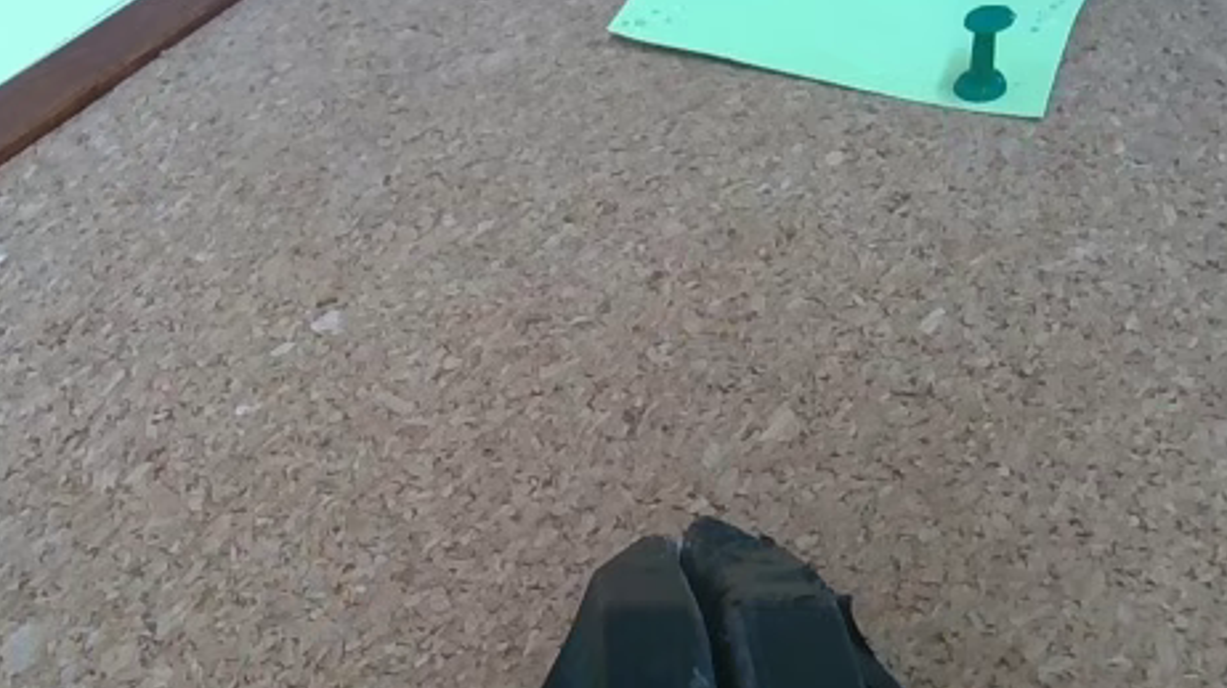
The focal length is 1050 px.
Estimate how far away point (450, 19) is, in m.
0.188
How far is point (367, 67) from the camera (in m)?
0.180
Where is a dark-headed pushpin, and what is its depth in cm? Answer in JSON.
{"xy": [981, 54], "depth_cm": 15.3}
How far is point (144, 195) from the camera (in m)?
0.162
